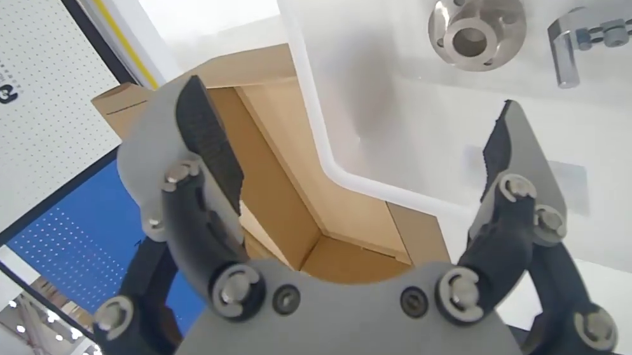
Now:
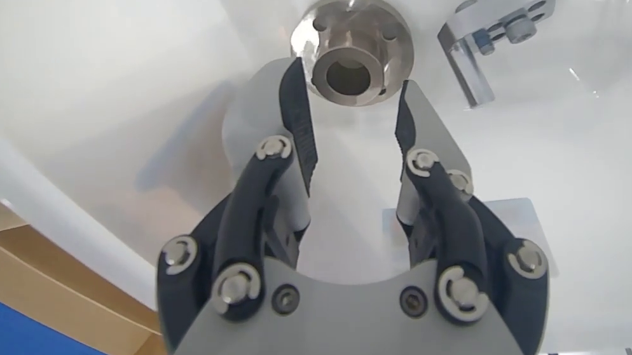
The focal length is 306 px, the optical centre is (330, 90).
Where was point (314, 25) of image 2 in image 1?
[454, 0]
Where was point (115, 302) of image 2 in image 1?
hidden
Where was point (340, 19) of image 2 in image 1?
out of view
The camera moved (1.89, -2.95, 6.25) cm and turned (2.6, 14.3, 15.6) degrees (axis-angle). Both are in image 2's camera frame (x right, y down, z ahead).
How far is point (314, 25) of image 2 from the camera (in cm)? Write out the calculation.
Same point in image 1: (454, 0)
Lens distortion: small
With the camera's turn undone = (454, 0) rotated by (-2.6, -14.3, -15.6) degrees = (347, 1)
Shift in x = 347 - 314 = 33 px
Pixels from centre = 347 - 330 = 17 px
Depth = (focal length * move right - pixels from centre * move ahead) / shift = (306 * 1.89 - 17 * 6.25) / 33 = (578.34 - 106.25) / 33 = 472.09 / 33 = 14.3 cm
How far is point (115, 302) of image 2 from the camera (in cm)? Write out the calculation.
Same point in image 1: hidden, so can't triangulate
Depth ~ 26.0 cm
